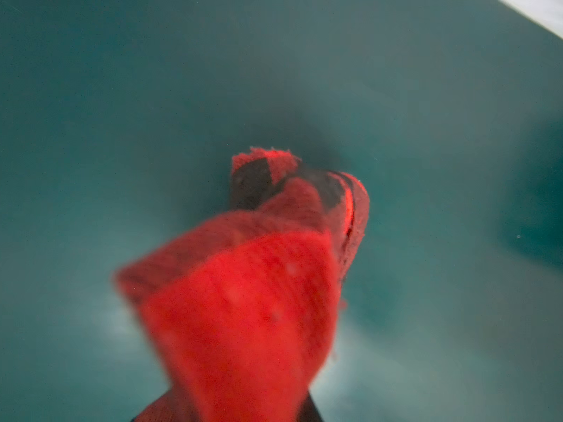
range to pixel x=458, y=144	33.3cm
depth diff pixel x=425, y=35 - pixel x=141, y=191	5.8cm
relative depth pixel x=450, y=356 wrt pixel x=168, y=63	10.3cm
